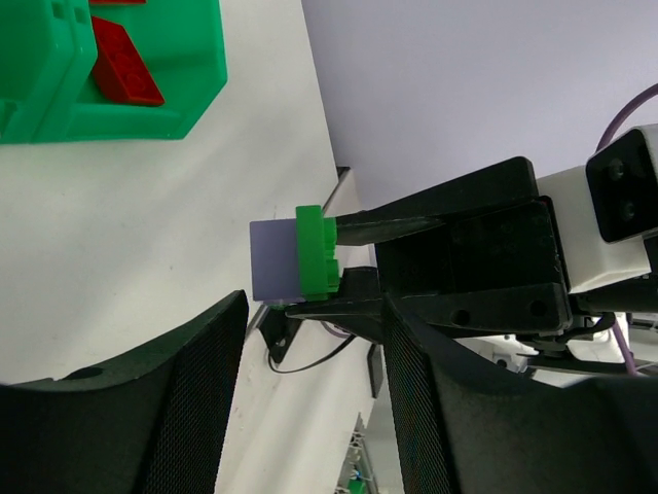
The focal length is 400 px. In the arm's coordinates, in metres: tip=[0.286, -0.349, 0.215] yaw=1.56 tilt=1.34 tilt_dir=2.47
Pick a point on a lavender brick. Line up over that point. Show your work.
Lavender brick: pixel (272, 258)
Going straight down, the gripper lands: left of the picture
Error right in the picture ≈ -0.005 m, ignoring height (the point only appears right of the landing spot because of the viewpoint)
Error up in the picture ≈ 0.015 m
Picture right, in the arm's axes = (cos(yaw), sin(yaw)) = (cos(1.56), sin(1.56)) = (0.011, 1.000)
Picture up, in the arm's axes = (-sin(yaw), cos(yaw)) = (-1.000, 0.011)
Move = error right × picture right + error up × picture up = -0.005 × (0.011, 1.000) + 0.015 × (-1.000, 0.011) = (-0.015, -0.005) m
Target = tip + move = (0.286, -0.349) + (-0.015, -0.005) = (0.271, -0.354) m
Distance to move = √((-0.015)² + (-0.005)²) = 0.016 m
Lined up to begin with (within 0.02 m)? 0.016 < 0.02, so yes
